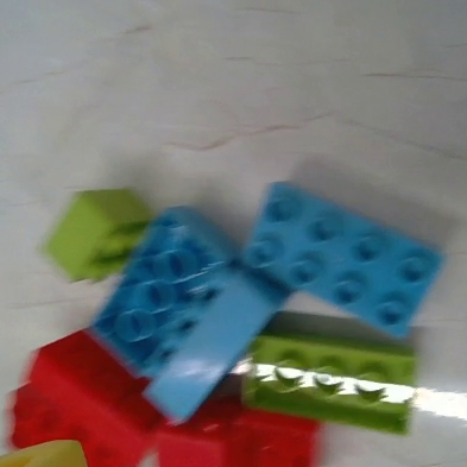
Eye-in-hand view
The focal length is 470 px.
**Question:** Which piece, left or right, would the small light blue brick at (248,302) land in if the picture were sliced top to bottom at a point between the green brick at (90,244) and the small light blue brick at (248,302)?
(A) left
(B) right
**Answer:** B

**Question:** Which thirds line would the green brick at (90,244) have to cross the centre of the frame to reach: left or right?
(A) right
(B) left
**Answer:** A

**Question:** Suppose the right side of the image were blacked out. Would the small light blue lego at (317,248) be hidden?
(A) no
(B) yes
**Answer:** B

